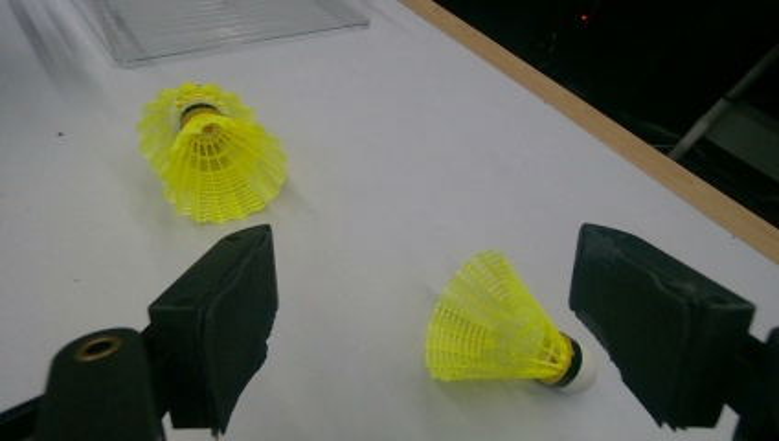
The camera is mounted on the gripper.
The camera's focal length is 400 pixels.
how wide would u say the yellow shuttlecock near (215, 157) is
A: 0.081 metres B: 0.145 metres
A: 0.081 metres
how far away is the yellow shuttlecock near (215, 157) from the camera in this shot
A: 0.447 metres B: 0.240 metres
B: 0.240 metres
